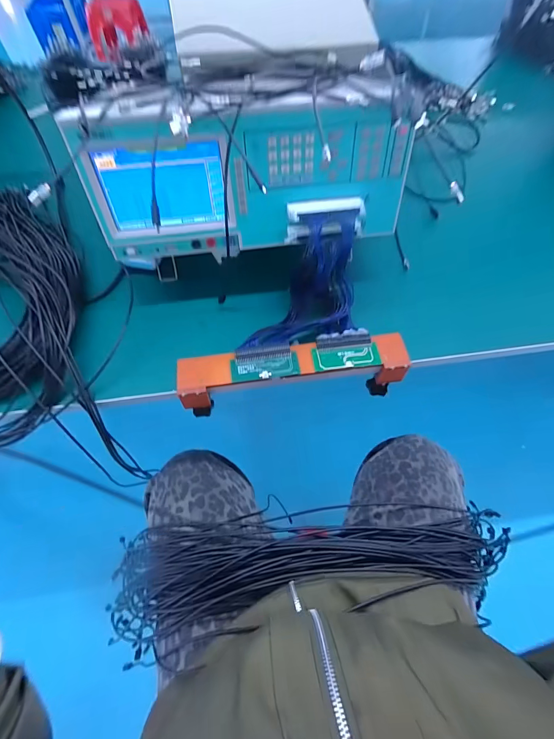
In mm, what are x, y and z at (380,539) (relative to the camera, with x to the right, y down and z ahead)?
(143, 235, 462)

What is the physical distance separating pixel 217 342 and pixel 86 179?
0.281m

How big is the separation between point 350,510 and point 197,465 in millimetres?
285

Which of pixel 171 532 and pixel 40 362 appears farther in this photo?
pixel 171 532

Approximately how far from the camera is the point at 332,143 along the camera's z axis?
416 millimetres

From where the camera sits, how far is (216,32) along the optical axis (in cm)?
52.0

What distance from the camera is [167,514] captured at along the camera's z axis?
536 millimetres

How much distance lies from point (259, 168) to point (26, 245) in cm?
42.7

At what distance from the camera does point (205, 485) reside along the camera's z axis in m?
0.560

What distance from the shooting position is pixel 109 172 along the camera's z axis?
414mm

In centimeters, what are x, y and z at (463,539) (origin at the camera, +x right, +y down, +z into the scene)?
(27.0, 24.7, 48.4)

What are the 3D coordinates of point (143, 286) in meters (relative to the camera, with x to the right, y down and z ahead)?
(-0.229, -0.142, 0.572)

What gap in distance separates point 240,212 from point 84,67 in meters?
0.736

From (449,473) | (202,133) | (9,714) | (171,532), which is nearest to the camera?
(9,714)

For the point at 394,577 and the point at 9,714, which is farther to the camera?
the point at 394,577

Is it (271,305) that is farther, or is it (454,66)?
(454,66)

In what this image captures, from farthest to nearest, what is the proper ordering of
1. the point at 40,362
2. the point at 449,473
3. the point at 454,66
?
the point at 454,66, the point at 449,473, the point at 40,362

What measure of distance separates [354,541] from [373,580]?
0.190 feet

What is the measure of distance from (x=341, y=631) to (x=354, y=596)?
13.1 centimetres

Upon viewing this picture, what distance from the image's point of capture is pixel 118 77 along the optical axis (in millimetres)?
796

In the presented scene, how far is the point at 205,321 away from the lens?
0.563 meters

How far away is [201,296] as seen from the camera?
0.633m

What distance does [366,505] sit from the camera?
57.0 centimetres
